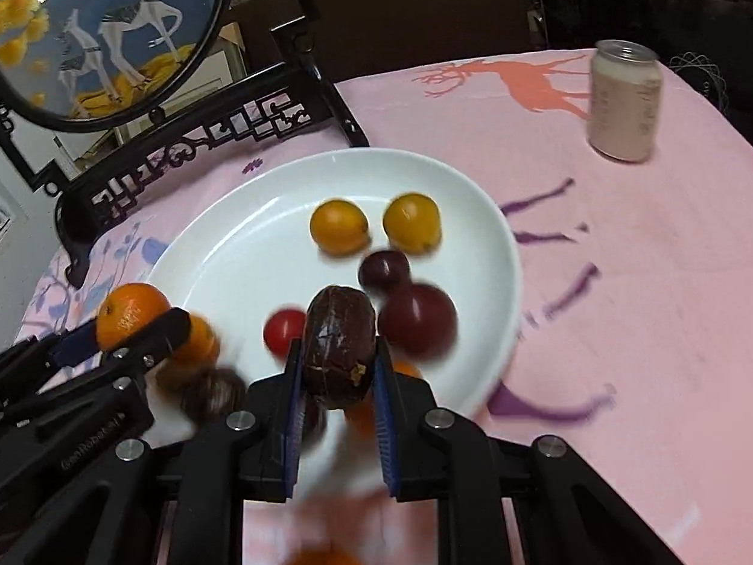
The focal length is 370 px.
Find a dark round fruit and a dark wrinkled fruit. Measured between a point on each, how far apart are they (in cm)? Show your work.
Dark round fruit: at (417, 317), depth ≈ 16.6 cm
Dark wrinkled fruit: at (340, 317), depth ≈ 13.0 cm
Offset across the image ≈ 3.6 cm
Depth offset = 16.6 - 13.0 = 3.6 cm
Straight-line distance = sqrt(offset across the image^2 + depth offset^2) = sqrt(3.6^2 + 3.6^2) = 5.1 cm
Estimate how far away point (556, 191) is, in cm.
23.7
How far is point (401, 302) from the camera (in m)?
0.172
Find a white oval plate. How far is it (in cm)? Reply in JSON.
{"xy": [247, 260], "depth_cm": 28.5}
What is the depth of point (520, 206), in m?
0.239
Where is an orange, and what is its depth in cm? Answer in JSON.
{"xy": [133, 306], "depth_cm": 15.9}
